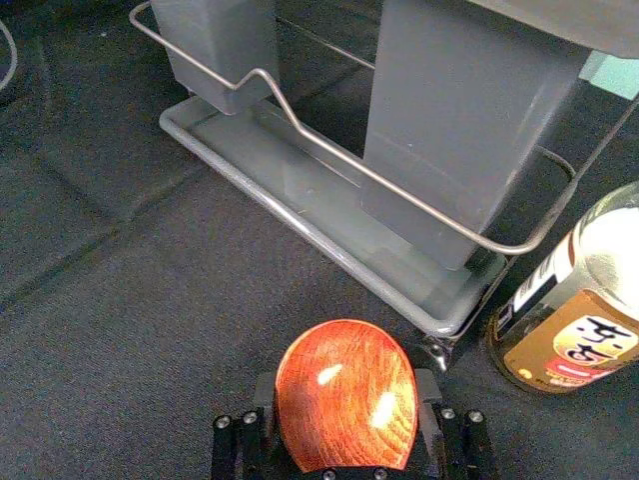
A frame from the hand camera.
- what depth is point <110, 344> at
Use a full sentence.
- The distance from the camera to point <110, 344> is 200 mm.
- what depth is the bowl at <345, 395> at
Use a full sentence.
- The distance from the camera to the bowl at <345, 395> is 180 mm.
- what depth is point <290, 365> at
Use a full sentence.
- The distance from the camera to point <290, 365> is 182 mm.
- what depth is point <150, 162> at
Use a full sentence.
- The distance from the camera to point <150, 162> is 265 mm.
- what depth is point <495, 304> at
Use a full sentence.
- The distance from the camera to point <495, 304> is 214 mm.
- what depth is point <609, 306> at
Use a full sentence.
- The distance from the camera to point <609, 306> is 121 mm.
